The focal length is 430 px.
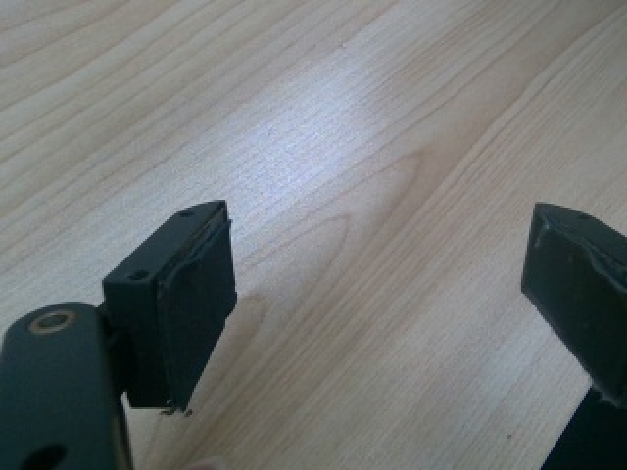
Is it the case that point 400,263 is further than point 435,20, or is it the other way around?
point 435,20

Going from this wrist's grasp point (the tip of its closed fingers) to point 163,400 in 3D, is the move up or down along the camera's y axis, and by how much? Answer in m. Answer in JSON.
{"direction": "down", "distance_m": 0.033}

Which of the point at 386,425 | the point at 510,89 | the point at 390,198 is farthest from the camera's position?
the point at 510,89

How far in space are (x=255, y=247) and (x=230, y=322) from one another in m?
0.03

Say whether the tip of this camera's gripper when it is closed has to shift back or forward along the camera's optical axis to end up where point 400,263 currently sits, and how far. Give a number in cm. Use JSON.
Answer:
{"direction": "forward", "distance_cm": 3.9}

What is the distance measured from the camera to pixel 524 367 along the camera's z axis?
0.456ft

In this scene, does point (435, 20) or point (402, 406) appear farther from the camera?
point (435, 20)

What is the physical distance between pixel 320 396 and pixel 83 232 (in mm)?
88

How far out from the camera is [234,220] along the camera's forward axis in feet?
0.47

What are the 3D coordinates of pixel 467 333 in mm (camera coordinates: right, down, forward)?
(52, 34, 140)

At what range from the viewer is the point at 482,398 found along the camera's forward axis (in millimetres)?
134

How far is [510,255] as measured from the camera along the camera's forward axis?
15.1cm

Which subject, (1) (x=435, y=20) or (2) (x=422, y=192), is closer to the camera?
(2) (x=422, y=192)

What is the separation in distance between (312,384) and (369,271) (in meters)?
0.04

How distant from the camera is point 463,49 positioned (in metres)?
0.18

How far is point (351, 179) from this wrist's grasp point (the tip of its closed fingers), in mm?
49

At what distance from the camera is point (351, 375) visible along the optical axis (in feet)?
0.43

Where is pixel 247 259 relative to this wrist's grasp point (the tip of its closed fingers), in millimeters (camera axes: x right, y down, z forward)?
(-36, 12, 33)

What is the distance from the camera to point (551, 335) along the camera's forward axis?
143 millimetres

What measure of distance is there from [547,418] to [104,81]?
18.9 cm

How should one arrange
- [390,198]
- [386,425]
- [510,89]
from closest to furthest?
[386,425], [390,198], [510,89]

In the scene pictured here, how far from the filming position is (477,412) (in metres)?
0.13

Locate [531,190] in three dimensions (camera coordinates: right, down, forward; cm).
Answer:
(8.7, -1.7, 16.1)

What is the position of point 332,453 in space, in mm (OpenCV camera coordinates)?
(6, 64, 125)

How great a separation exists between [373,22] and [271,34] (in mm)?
44

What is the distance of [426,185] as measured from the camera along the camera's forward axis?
0.16 m

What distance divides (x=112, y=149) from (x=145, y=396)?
3.77 inches
